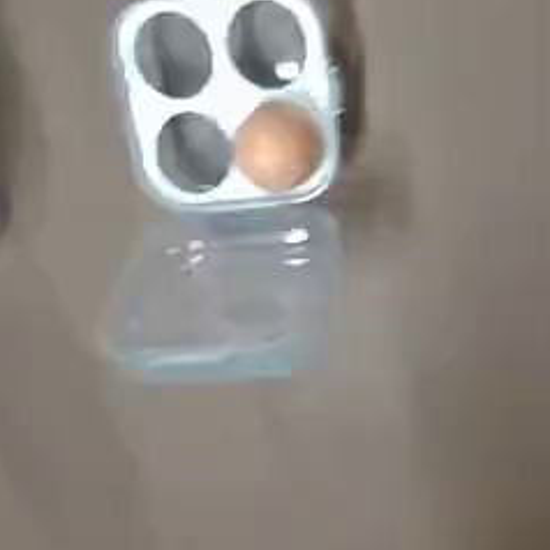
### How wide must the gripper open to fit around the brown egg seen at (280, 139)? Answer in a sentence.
My estimate is 4.2 cm.

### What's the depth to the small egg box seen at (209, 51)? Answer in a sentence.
The small egg box seen at (209, 51) sits about 43.2 cm away.

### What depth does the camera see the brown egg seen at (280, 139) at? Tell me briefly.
About 41.4 cm.

